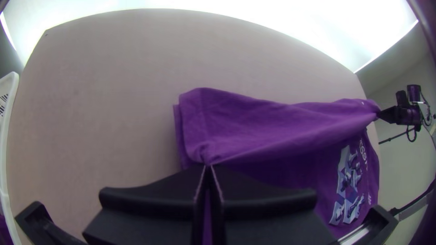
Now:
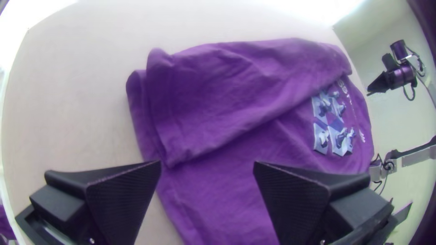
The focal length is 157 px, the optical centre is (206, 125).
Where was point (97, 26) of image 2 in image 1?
[136, 65]
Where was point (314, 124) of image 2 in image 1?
[335, 202]
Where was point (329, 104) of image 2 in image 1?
[350, 177]
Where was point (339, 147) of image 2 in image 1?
[348, 216]
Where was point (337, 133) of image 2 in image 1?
[350, 204]
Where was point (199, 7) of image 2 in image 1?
[255, 64]
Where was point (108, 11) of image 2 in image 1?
[149, 43]
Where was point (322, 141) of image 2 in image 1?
[337, 216]
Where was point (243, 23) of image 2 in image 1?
[295, 90]
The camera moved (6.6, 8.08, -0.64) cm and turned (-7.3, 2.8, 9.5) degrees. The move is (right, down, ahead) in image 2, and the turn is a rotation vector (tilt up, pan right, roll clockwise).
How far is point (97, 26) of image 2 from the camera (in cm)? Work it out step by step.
In image 1: (136, 65)
Lens distortion: too large to triangulate
Depth: about 17.7 cm
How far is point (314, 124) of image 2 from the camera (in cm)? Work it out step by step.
In image 1: (335, 202)
Lens distortion: too large to triangulate
Depth: about 23.1 cm
